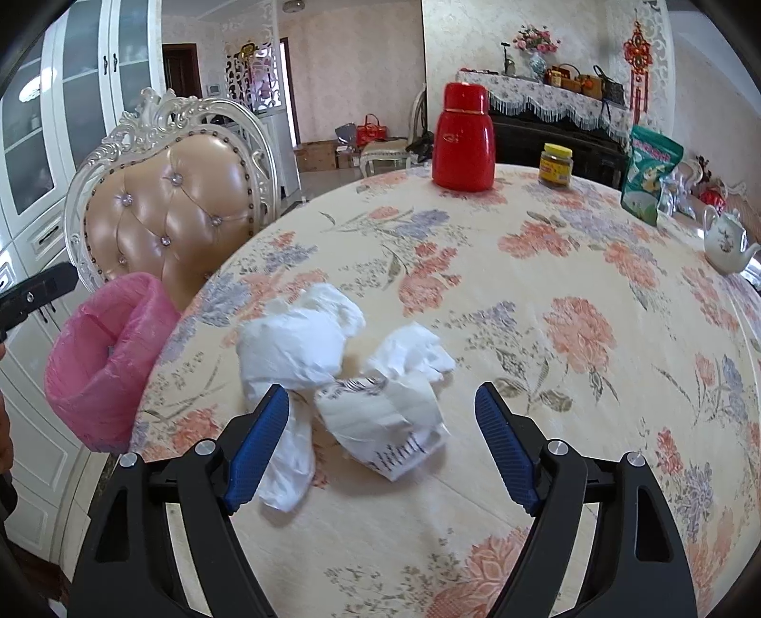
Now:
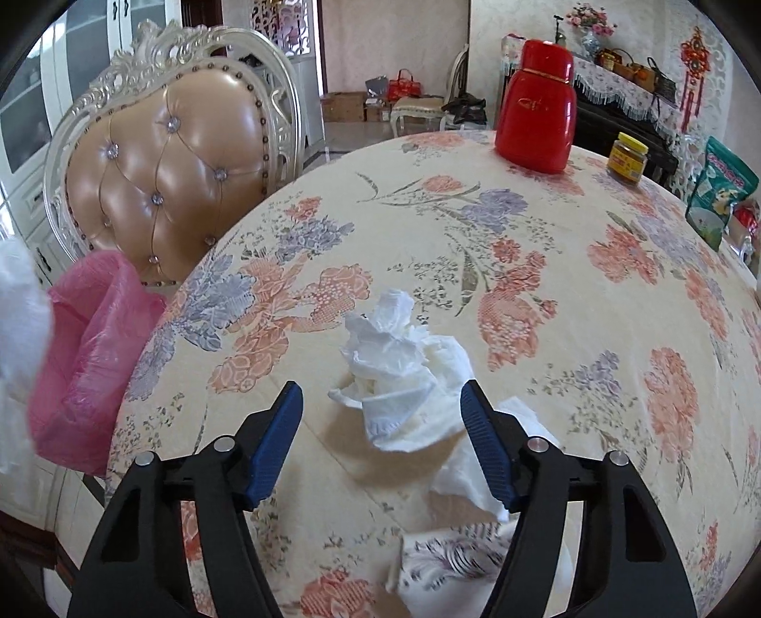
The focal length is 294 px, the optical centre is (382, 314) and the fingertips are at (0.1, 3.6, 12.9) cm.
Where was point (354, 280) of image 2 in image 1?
[316, 278]
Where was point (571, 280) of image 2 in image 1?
[478, 261]
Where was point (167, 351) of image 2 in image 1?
[190, 331]
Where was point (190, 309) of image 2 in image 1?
[206, 306]
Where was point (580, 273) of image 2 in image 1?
[487, 256]
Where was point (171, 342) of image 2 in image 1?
[193, 326]
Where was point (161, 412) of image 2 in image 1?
[185, 366]
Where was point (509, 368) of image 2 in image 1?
[418, 314]
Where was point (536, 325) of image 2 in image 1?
[442, 290]
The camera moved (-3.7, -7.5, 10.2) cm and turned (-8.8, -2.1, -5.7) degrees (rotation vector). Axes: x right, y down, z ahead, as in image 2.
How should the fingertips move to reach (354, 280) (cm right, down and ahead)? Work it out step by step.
Match in image 1: (316, 278)
Lens distortion: small
Without the rotation = (316, 278) rotated by (8.8, 2.1, 5.7) degrees = (332, 225)
Disparity in y = 225 − 280 = -55 px
Pixels from centre = 225 − 314 = -89 px
Depth = (focal length × move down − pixels from centre × move ahead) / disparity = (294 × (-7.5) − (-89) × 10.2) / (-55) = (-2205 − (-907.8)) / (-55) = -1297.2 / (-55) = 23.6 cm
Right of the camera = (x − centre x) × depth / focal length = (354 − 382) × 23.6 / 294 = -2.2 cm
Down from the camera = (y − centre y) × depth / focal length = (280 − 314) × 23.6 / 294 = -2.7 cm
Offset = (right, down, depth) − fingertips = (-2.2, -2.7, 23.6) − (0.1, 3.6, 12.9) = (-2.3, -6.3, 10.7) cm
Between the fingers? no
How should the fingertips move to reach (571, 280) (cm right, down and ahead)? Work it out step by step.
Match in image 1: (478, 261)
Lens distortion: too large to triangulate
Estimated depth ≈ 23.3 cm
Right of the camera ≈ 17.8 cm
Down from the camera ≈ -3.2 cm
Offset = (right, down, depth) − fingertips = (17.8, -3.2, 23.3) − (0.1, 3.6, 12.9) = (17.7, -6.8, 10.4) cm
Between the fingers? no
